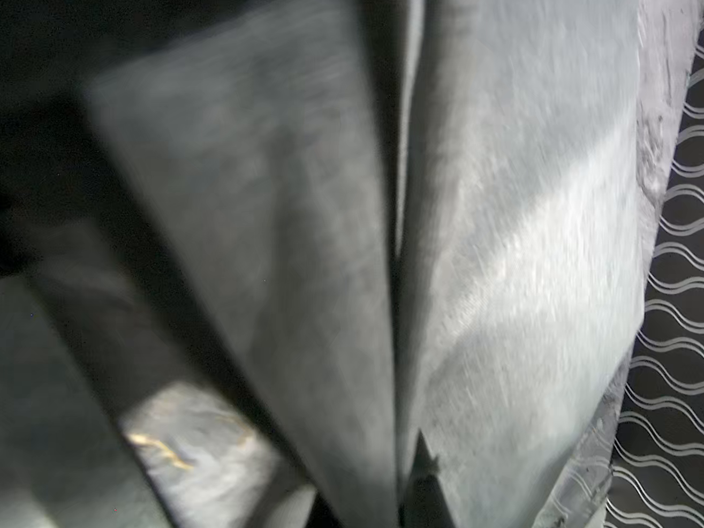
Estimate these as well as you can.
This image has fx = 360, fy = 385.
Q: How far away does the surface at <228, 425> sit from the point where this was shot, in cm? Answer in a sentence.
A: The surface at <228, 425> appears at a camera distance of 11.9cm.
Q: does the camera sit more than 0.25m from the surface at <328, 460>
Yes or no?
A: No.
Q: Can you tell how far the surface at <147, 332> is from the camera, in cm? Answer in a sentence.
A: Along the camera's viewing axis, the surface at <147, 332> is 10.0cm out.
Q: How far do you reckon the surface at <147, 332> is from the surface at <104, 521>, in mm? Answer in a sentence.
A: The 3D distance between the surface at <147, 332> and the surface at <104, 521> comes to 47mm.
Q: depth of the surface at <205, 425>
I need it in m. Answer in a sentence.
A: The z-distance from the camera to the surface at <205, 425> is 0.114m.
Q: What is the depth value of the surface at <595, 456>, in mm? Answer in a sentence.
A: Seen from the camera, the surface at <595, 456> lies at a depth of 438mm.
